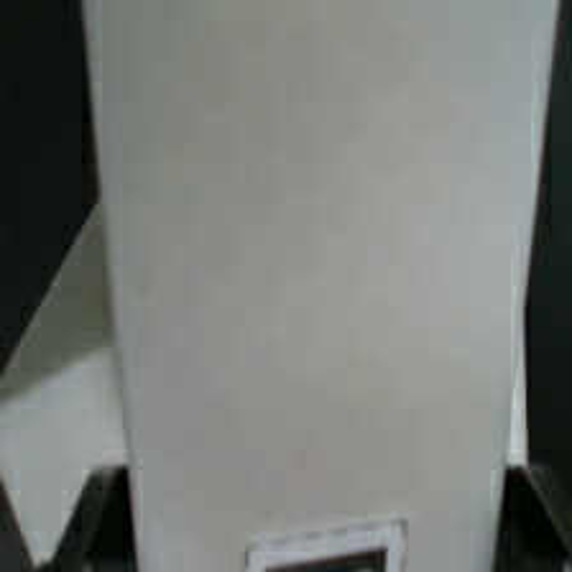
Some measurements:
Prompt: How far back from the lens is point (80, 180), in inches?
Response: 8.0 inches.

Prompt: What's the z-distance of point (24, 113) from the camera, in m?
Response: 0.192 metres.

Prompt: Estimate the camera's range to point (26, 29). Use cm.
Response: 18.6 centimetres.

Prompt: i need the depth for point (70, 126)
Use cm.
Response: 19.7 centimetres.

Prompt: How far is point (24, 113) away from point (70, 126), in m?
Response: 0.020 metres.

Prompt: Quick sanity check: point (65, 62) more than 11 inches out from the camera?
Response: Nope.

